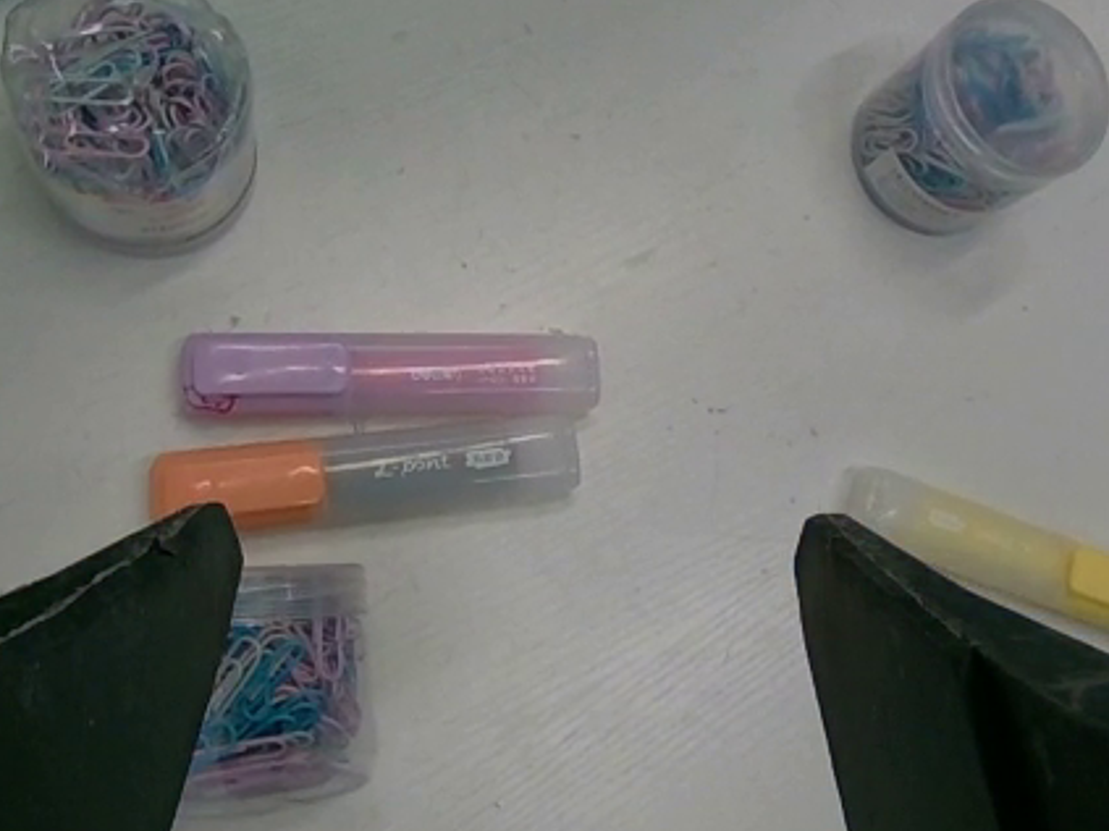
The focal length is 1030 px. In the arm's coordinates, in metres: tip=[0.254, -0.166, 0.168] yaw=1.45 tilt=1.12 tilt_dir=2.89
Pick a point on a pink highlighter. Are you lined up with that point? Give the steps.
Pink highlighter: pixel (245, 376)
Where the gripper would land if lowered vertically: (396, 589)
Gap right in the picture ~ -0.044 m
Gap up in the picture ~ 0.054 m
Picture right, in the arm's axes = (cos(yaw), sin(yaw)) = (cos(1.45), sin(1.45)) = (0.121, 0.993)
Picture up, in the arm's axes = (-sin(yaw), cos(yaw)) = (-0.993, 0.121)
Move = gap right * picture right + gap up * picture up = -0.044 * (0.121, 0.993) + 0.054 * (-0.993, 0.121) = (-0.059, -0.037) m
New position = tip + move = (0.254, -0.166) + (-0.059, -0.037) = (0.195, -0.203) m
Length of the move = sqrt((-0.059)**2 + (-0.037)**2) = 0.070 m
Lined up (within 0.02 m)? 0.070 >= 0.02, so no
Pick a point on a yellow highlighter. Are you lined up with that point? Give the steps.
Yellow highlighter: pixel (963, 538)
Where the gripper would land if lowered vertically: (396, 589)
Gap right in the picture ~ 0.175 m
Gap up in the picture ~ 0.016 m
Picture right, in the arm's axes = (cos(yaw), sin(yaw)) = (cos(1.45), sin(1.45)) = (0.121, 0.993)
Picture up, in the arm's axes = (-sin(yaw), cos(yaw)) = (-0.993, 0.121)
Move = gap right * picture right + gap up * picture up = 0.175 * (0.121, 0.993) + 0.016 * (-0.993, 0.121) = (0.005, 0.176) m
New position = tip + move = (0.254, -0.166) + (0.005, 0.176) = (0.259, 0.010) m
Length of the move = sqrt(0.005**2 + 0.176**2) = 0.176 m
Lined up (within 0.02 m)? 0.176 >= 0.02, so no
